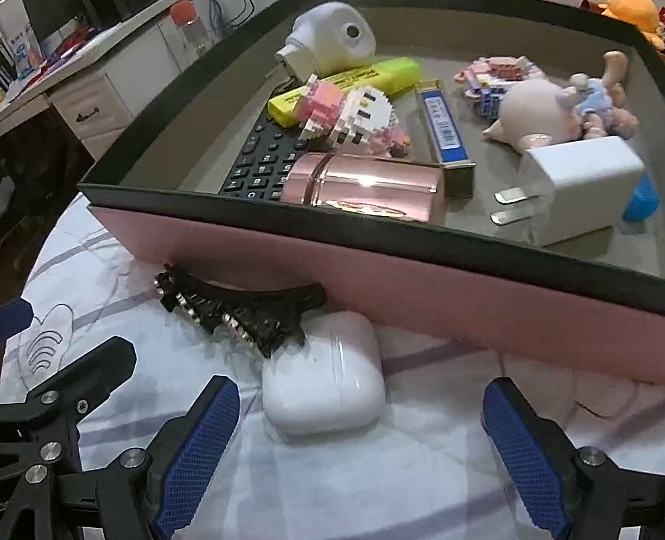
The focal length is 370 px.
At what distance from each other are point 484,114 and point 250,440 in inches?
7.90

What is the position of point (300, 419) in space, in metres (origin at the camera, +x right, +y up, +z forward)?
(-0.011, -0.049, 0.114)

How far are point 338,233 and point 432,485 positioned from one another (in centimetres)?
8.6

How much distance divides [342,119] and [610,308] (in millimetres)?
134

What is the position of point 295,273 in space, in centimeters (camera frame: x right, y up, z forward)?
(-1.3, -0.1, 13.0)

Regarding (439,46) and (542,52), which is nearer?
(542,52)

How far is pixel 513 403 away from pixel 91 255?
240 millimetres

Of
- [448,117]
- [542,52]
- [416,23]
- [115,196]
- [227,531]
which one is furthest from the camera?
[416,23]

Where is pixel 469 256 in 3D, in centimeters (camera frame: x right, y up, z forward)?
(3.4, 0.4, 9.0)

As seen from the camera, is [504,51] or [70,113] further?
[70,113]

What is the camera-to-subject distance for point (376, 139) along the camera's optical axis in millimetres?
164

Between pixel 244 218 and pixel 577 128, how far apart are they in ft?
0.494

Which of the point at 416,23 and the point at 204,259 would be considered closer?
the point at 204,259

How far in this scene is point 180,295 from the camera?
0.147 m

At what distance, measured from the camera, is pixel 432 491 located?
0.103 meters

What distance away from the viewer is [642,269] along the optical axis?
12.2cm

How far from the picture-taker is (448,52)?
24.0 cm

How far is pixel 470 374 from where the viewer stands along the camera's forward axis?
0.122m

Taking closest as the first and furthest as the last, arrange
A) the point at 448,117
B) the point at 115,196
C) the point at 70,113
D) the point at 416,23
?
the point at 115,196 → the point at 448,117 → the point at 416,23 → the point at 70,113

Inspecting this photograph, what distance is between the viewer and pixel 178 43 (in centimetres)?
88.2

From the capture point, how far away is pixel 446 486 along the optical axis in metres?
0.103

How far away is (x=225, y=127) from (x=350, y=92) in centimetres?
10.8

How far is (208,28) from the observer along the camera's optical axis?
1.027 metres
